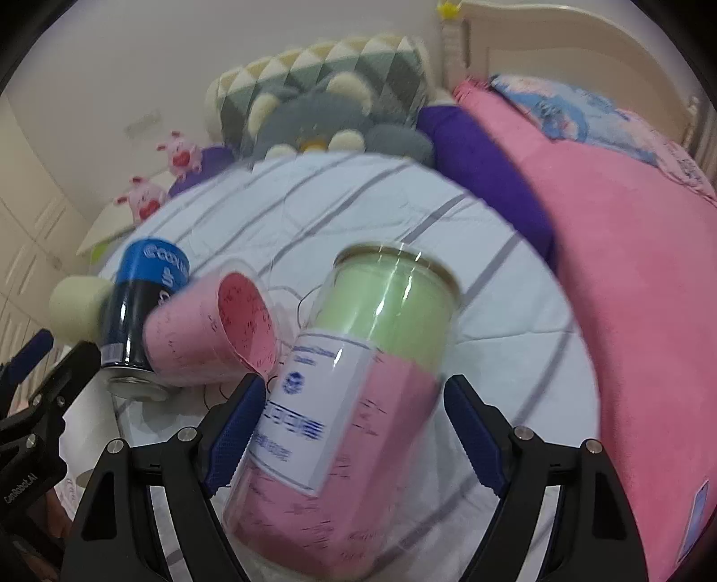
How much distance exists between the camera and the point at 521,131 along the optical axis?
0.509 metres

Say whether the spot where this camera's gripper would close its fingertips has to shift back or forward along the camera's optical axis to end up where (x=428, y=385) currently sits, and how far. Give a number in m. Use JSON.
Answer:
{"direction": "back", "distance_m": 0.031}

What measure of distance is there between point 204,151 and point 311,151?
14.77 inches

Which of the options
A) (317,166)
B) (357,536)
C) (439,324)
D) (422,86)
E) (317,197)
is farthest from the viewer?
(422,86)

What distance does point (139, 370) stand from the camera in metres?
0.122

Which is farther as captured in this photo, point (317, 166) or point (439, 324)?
point (317, 166)

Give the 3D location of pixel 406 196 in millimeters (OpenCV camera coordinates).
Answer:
(43, -89, 210)

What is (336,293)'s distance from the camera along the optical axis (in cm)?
10.6

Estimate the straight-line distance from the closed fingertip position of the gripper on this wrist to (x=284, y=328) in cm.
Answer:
6.4

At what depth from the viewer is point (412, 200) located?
0.679ft

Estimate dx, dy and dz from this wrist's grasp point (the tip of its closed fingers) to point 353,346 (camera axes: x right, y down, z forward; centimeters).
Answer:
(-0.1, -2.3, -3.9)

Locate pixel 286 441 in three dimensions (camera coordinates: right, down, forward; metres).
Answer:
(-0.022, 0.044, 0.080)

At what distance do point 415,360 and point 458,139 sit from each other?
0.604 metres

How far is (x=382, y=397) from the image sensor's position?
3.40 inches

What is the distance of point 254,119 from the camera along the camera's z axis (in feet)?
2.038

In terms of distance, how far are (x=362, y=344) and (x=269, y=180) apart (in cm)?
24.3

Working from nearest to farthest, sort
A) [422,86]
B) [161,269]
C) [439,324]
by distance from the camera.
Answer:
[439,324]
[161,269]
[422,86]

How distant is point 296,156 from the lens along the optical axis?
281mm

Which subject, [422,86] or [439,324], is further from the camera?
[422,86]

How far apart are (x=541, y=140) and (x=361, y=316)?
2.420 feet

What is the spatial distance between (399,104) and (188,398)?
0.841m

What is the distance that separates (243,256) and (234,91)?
81.3cm

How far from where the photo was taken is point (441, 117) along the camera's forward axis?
0.562 meters

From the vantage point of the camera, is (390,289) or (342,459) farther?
(390,289)

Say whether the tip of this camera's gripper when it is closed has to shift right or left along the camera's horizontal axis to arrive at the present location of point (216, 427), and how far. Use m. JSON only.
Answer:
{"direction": "left", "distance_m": 0.044}

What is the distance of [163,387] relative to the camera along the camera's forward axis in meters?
0.139

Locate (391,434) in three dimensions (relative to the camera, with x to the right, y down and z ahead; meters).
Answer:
(0.013, 0.043, 0.086)
